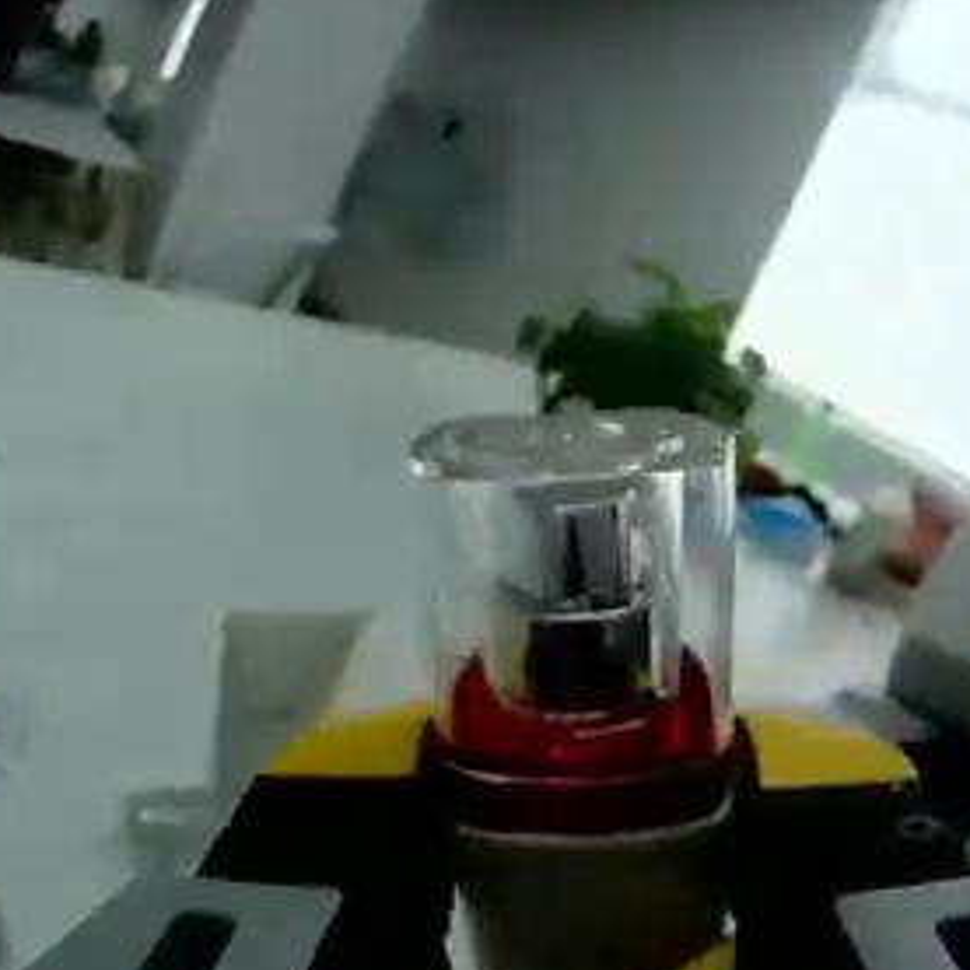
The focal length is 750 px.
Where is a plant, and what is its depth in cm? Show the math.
Position in the image: (663, 358)
Opposite edges: (523, 327), (726, 346)
Apparent span = sqrt((726 - 523)^2 + (346 - 327)^2) = 204 px
Physical span: about 30.3 cm
Depth = focal length * physical span / apparent span = 750 * 30.3 / 204 = 111.4 cm
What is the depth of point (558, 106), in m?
3.162
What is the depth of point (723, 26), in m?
2.776
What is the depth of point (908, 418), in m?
2.257
